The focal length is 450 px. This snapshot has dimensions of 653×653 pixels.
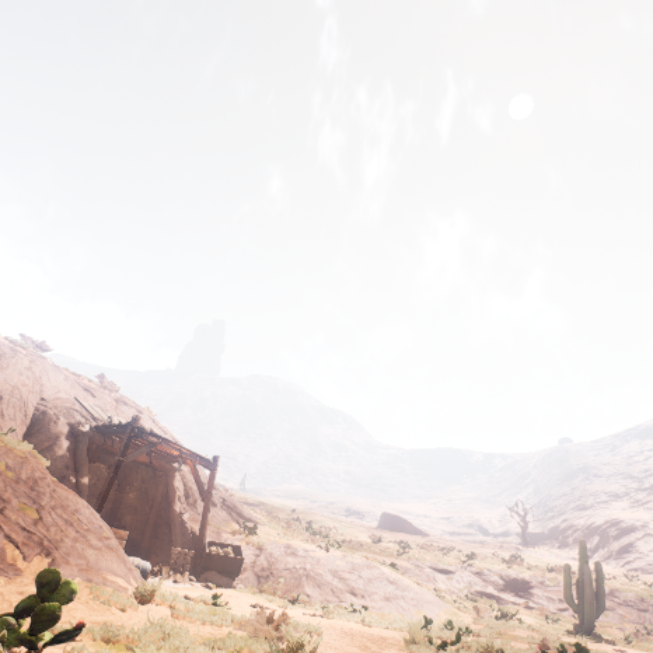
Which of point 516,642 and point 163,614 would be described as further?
point 516,642

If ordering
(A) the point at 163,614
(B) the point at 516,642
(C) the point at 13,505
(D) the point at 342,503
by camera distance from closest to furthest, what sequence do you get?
(A) the point at 163,614 < (C) the point at 13,505 < (B) the point at 516,642 < (D) the point at 342,503

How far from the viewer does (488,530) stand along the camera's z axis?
67534 mm

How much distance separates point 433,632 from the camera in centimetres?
1105

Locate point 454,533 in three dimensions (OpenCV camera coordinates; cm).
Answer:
(1961, 3219, 6671)

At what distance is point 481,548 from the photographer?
167 ft

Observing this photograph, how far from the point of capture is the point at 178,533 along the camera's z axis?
17372 millimetres

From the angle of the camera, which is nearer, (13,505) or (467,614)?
(13,505)

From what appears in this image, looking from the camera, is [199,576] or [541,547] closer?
[199,576]

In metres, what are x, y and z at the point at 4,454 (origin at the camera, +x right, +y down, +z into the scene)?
(-6.64, 2.68, 8.79)

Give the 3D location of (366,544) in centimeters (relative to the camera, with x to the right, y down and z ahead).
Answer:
(289, 1619, 3157)

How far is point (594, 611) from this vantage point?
62.6ft

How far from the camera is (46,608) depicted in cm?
284

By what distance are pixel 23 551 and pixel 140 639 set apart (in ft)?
14.0

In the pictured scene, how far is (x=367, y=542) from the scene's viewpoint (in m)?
34.5

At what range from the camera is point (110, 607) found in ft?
20.2

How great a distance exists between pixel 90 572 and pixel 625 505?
7229cm

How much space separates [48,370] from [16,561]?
1313cm

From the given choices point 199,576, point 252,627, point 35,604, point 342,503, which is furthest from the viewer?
point 342,503

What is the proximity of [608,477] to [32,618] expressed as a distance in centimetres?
8665

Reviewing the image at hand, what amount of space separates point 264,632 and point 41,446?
12.5 metres

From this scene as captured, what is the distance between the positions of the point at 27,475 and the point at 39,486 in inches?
13.7

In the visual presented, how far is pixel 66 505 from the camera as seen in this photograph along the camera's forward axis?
28.8 ft
